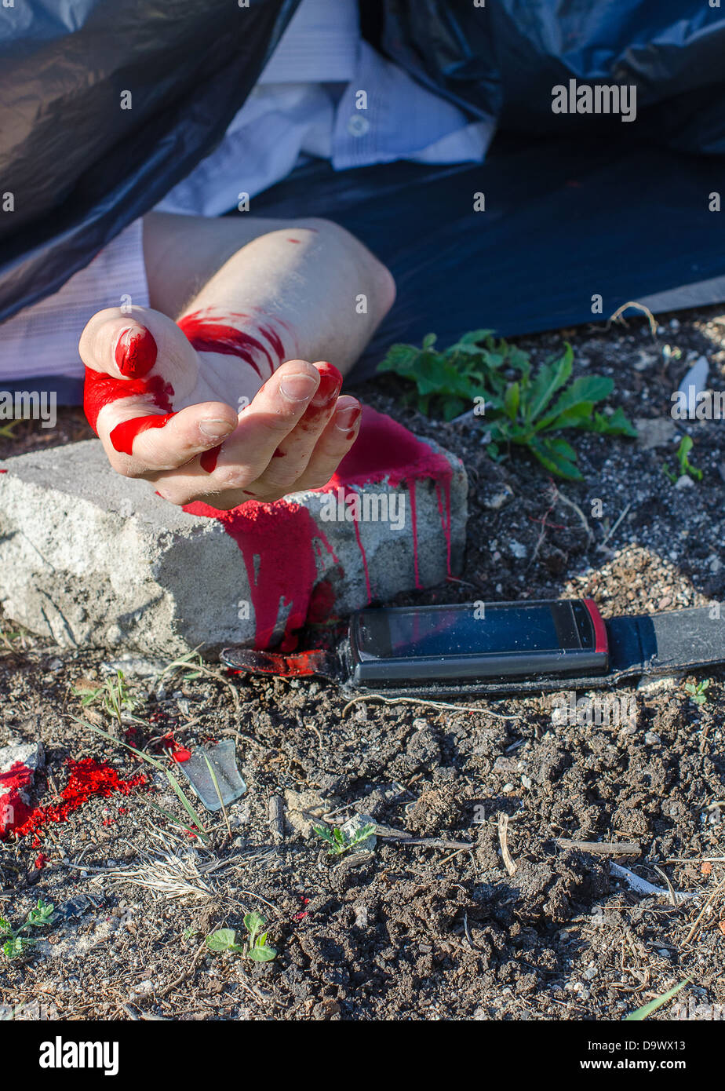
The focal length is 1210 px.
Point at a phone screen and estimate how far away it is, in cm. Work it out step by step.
Position in the image: (471, 629)
Edges: (358, 634), (587, 625)
Size in the image = sqrt((587 - 358)^2 + (634 - 625)^2) = 229 px
True size: about 9.7 cm
Distance from the camera = focal length * true size / size in the image = 1210 * 9.7 / 229 = 51.3 cm
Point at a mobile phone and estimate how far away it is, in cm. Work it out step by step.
Position in the image: (478, 643)
Edges: (351, 647), (606, 636)
Size in the image = sqrt((606 - 351)^2 + (647 - 636)^2) = 255 px
True size: about 10.7 cm
Distance from the camera = focal length * true size / size in the image = 1210 * 10.7 / 255 = 50.8 cm
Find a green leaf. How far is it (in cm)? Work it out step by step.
Position in the image: (548, 383)
Edges: (526, 419), (570, 344)
Size in the image = sqrt((570 - 526)^2 + (419 - 344)^2) = 87 px
True size: about 4.3 cm
Distance from the camera = focal length * true size / size in the image = 1210 * 4.3 / 87 = 59.8 cm
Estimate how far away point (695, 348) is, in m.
0.673
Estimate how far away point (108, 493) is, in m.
0.523
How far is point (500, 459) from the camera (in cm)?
59.8
